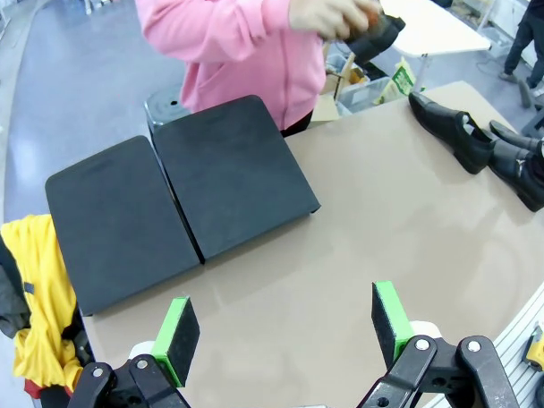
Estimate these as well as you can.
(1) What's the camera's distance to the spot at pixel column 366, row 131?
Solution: Its depth is about 729 mm.
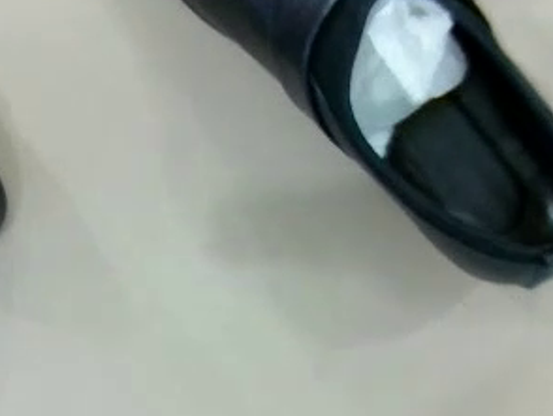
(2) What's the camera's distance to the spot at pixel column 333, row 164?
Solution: Its depth is about 319 mm.
